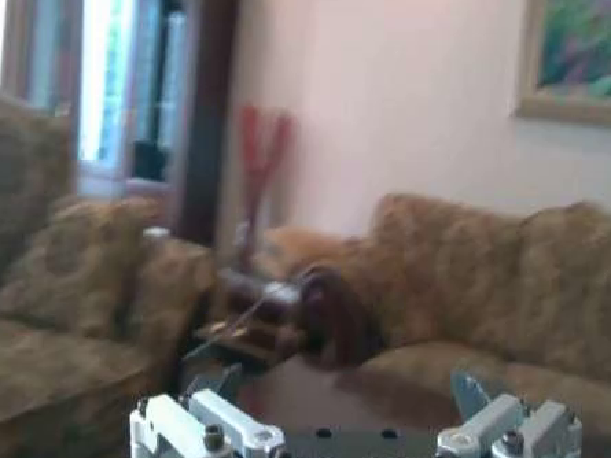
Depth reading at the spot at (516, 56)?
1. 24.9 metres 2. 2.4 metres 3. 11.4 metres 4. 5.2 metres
2.
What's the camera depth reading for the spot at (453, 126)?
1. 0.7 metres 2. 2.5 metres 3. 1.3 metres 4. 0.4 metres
2.
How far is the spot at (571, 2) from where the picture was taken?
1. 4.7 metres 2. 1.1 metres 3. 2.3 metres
3.
